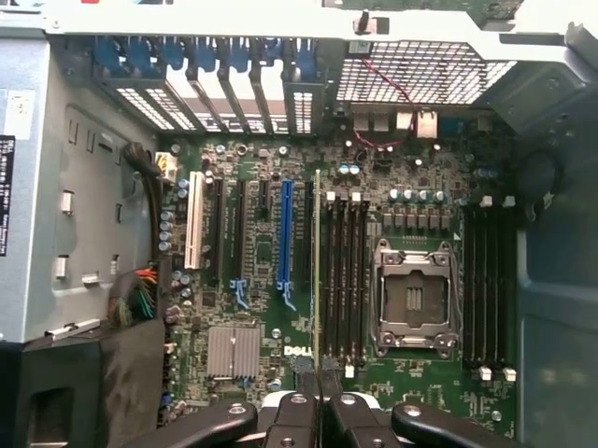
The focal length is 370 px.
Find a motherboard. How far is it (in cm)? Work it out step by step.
Position in the image: (349, 252)
Endpoints: (172, 281), (510, 277)
Span in pixels = √((510 - 172)² + (281 - 277)²) = 338 px
Real span ≈ 30.1 cm
Depth = focal length × real span / span in pixels = 370 × 30.1 / 338 = 32.9 cm
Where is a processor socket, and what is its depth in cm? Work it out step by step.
Position in the image: (414, 301)
Endpoints: (413, 251), (415, 348)
Span in pixels = √((415 - 413)² + (348 - 251)²) = 97 px
Real span ≈ 8.4 cm
Depth = focal length × real span / span in pixels = 370 × 8.4 / 97 = 32.0 cm
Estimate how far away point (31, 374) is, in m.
0.186
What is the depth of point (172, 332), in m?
0.326
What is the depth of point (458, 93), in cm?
28.4
